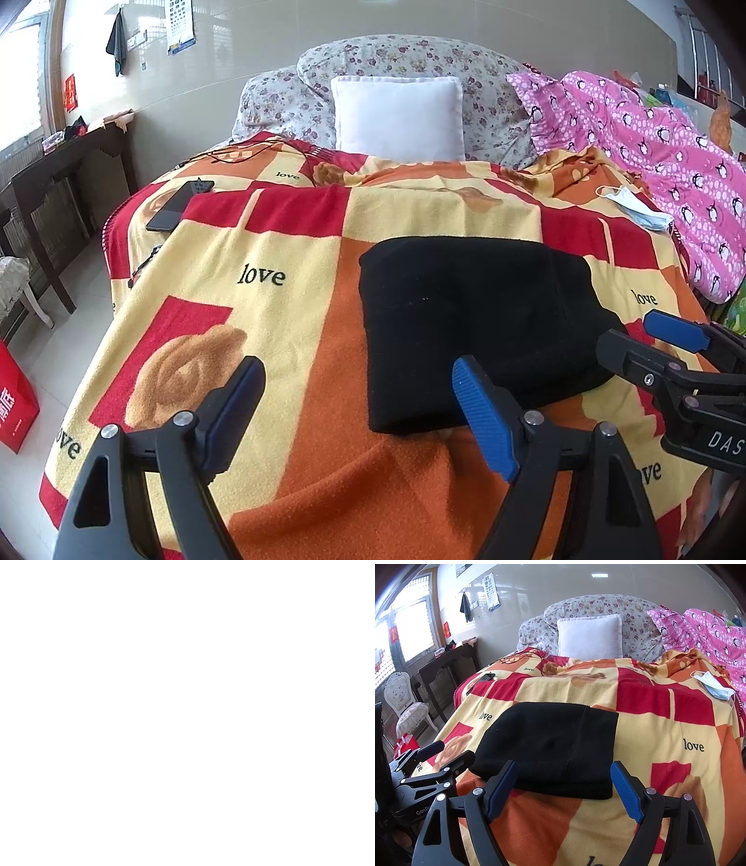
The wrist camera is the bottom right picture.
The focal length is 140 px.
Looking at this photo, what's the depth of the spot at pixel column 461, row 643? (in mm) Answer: 1236 mm
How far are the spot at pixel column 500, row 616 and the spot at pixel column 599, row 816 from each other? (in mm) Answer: 1753 mm
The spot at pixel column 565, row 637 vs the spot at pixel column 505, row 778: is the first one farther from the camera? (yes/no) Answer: yes
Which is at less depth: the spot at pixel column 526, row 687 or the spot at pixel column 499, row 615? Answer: the spot at pixel column 526, row 687
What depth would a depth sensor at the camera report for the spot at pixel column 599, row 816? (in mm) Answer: 143 mm
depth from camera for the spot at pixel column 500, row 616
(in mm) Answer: 1115 mm
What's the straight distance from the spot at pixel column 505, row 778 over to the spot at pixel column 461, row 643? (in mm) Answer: 1974 mm
